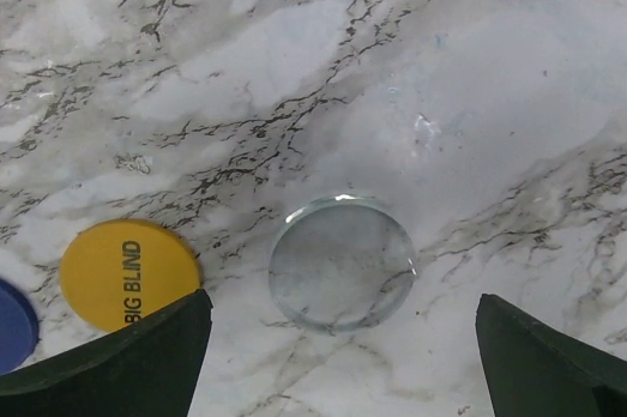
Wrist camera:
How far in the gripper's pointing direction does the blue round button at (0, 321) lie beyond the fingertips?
6 millimetres.
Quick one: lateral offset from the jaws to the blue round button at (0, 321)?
125 millimetres left.
